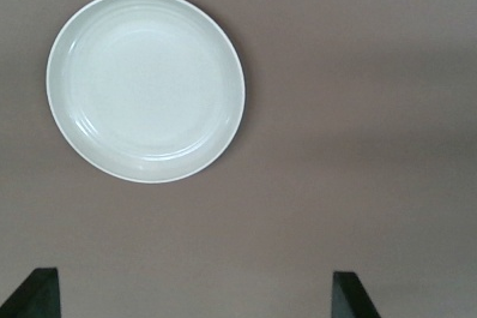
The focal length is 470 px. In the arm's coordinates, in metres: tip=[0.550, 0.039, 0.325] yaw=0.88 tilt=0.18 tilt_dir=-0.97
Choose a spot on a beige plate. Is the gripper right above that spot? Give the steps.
Beige plate: pixel (145, 87)
Spot straight below the gripper: (231, 83)
Error right in the image: about -0.090 m
Error up in the image: about -0.007 m
Image right, in the arm's axes = (cos(yaw), sin(yaw)) = (cos(0.88), sin(0.88)) = (0.637, 0.771)
Image up, in the arm's axes = (-sin(yaw), cos(yaw)) = (-0.771, 0.637)
Move = error right * image right + error up * image up = -0.090 * (0.637, 0.771) + (-0.007) * (-0.771, 0.637) = (-0.052, -0.074) m
Goal = tip + move = (0.550, 0.039) + (-0.052, -0.074) = (0.498, -0.035) m
Distance to move = sqrt((-0.052)^2 + (-0.074)^2) = 0.090 m
Lined up (within 0.02 m)? 0.090 >= 0.02, so no
